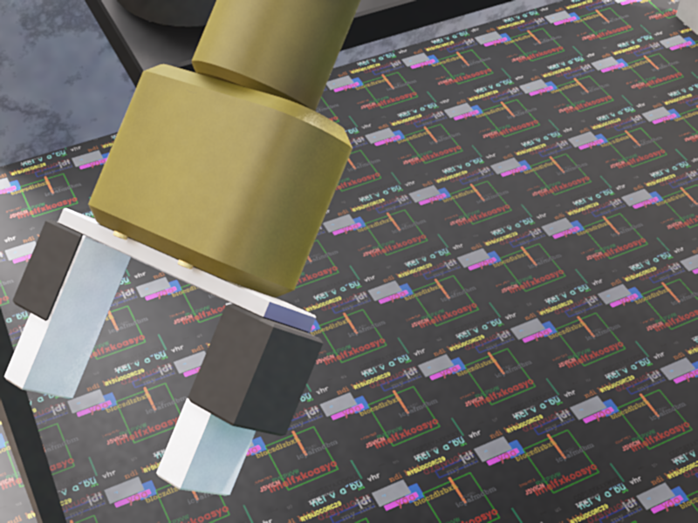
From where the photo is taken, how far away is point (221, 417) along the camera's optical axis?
1.147ft

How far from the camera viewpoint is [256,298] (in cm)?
35.4

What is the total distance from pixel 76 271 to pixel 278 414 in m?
0.10

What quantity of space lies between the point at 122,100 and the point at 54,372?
1661 millimetres

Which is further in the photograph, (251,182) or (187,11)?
(187,11)

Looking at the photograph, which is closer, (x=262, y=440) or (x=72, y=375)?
(x=72, y=375)

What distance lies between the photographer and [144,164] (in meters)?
0.39

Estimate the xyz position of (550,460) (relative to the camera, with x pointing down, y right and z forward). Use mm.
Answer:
(280, 284, 1630)

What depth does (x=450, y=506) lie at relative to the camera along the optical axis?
157.8 cm

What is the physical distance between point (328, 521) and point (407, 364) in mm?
288

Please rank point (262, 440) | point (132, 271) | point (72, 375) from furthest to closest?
1. point (132, 271)
2. point (262, 440)
3. point (72, 375)

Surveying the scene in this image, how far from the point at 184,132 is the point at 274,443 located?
4.243 ft

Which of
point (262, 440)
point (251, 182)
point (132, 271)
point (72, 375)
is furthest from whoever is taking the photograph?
point (132, 271)

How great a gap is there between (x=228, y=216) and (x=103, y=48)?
1.64 metres

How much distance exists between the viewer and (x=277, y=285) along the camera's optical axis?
368mm

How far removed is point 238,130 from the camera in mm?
366

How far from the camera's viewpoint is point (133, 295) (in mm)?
1810

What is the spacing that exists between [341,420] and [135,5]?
97.5cm

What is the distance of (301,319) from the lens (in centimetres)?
36.4

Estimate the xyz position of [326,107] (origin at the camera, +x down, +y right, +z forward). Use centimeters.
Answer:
(-28.1, -4.1, 212.1)

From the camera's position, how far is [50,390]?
0.41 meters

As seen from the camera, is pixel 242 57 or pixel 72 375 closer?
pixel 242 57

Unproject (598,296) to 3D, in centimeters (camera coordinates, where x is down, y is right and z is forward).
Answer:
(5.6, 39.4, 183.5)
